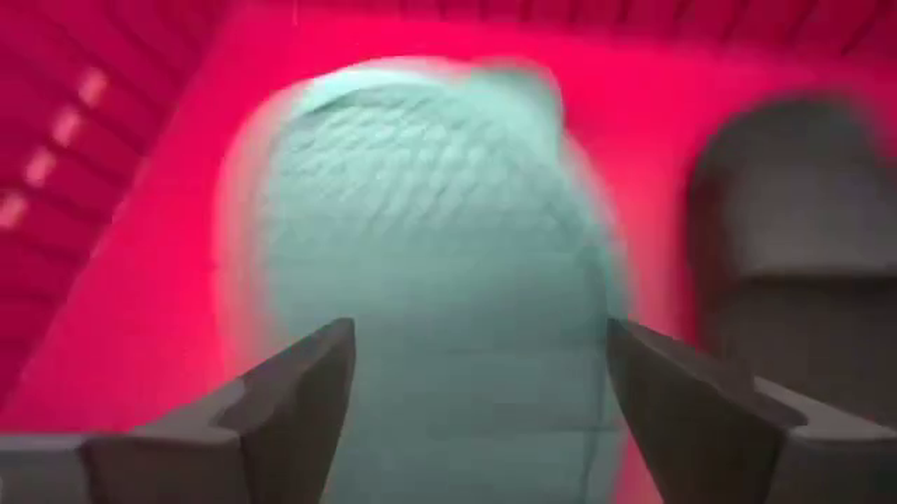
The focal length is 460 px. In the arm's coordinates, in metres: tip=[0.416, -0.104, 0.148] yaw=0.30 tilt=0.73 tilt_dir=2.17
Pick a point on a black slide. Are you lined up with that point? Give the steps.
Black slide: at (785, 240)
Going straight down, the gripper lands at: (495, 337)
Error right in the image: about 0.111 m
Error up in the image: about 0.050 m
Image right, in the arm's axes = (cos(yaw), sin(yaw)) = (cos(0.30), sin(0.30)) = (0.955, 0.296)
Image up, in the arm's axes = (-sin(yaw), cos(yaw)) = (-0.296, 0.955)
Move = error right * image right + error up * image up = 0.111 * (0.955, 0.296) + 0.050 * (-0.296, 0.955) = (0.091, 0.081) m
Target = tip + move = (0.416, -0.104) + (0.091, 0.081) = (0.507, -0.023) m
Distance to move = sqrt(0.091^2 + 0.081^2) = 0.122 m
Lined up (within 0.02 m)? 0.122 >= 0.02, so no
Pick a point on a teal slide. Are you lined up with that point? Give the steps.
Teal slide: at (419, 240)
Going straight down, the gripper lands at: (495, 337)
Error right in the image: about -0.017 m
Error up in the image: about 0.023 m
Image right, in the arm's axes = (cos(yaw), sin(yaw)) = (cos(0.30), sin(0.30)) = (0.955, 0.296)
Image up, in the arm's axes = (-sin(yaw), cos(yaw)) = (-0.296, 0.955)
Move = error right * image right + error up * image up = -0.017 * (0.955, 0.296) + 0.023 * (-0.296, 0.955) = (-0.023, 0.017) m
Target = tip + move = (0.416, -0.104) + (-0.023, 0.017) = (0.393, -0.087) m
Distance to move = sqrt((-0.023)^2 + 0.017^2) = 0.029 m
Lined up (within 0.02 m)? 0.029 >= 0.02, so no
